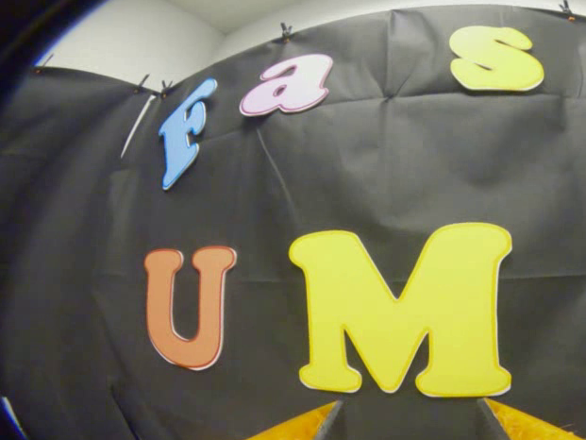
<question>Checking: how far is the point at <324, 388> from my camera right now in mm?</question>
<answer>423 mm</answer>
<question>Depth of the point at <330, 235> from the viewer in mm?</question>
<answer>474 mm</answer>
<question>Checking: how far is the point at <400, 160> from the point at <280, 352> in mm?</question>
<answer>417 mm</answer>
